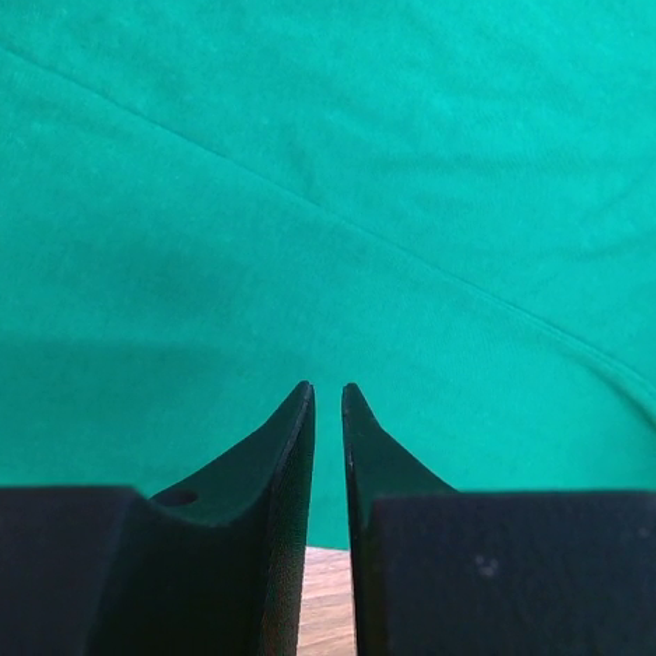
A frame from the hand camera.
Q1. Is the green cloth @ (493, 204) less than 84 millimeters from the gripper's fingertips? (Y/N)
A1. N

